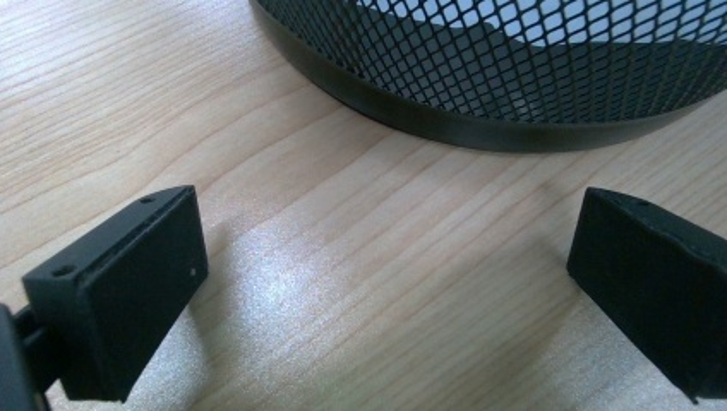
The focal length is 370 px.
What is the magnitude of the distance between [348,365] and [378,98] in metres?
0.075

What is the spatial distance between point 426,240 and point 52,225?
0.357 ft

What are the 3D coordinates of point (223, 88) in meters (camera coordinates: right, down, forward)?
(-0.047, -0.040, 0.125)

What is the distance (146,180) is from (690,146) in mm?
172

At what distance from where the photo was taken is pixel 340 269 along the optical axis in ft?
0.342

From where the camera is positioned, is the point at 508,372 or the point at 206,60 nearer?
the point at 508,372

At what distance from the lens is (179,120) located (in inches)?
4.75

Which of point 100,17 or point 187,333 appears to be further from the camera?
point 100,17

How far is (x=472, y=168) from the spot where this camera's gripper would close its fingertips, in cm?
3.1

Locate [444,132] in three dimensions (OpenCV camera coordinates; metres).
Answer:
(0.025, -0.022, 0.113)

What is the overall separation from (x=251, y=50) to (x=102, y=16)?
0.059 m

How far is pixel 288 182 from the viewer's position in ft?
0.373

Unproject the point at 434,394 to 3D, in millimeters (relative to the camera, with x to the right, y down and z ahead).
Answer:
(18, 48, 93)

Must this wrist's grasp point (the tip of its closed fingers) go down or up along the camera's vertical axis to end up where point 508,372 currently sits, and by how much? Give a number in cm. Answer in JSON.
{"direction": "down", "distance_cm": 3.5}

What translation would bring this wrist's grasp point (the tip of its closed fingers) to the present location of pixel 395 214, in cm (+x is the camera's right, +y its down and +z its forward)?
(0.0, -0.5, -0.3)

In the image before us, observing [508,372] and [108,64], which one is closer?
[508,372]

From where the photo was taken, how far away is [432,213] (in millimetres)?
111

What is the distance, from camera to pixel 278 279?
4.06 inches

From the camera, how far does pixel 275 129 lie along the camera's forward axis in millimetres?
120

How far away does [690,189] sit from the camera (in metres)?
0.114

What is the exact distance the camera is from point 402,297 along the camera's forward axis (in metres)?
0.102

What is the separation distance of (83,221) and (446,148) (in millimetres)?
111

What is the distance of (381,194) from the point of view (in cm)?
11.2

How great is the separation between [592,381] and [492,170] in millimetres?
63

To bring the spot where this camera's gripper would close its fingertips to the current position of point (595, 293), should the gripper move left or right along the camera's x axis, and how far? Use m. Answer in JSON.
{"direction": "right", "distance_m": 0.042}
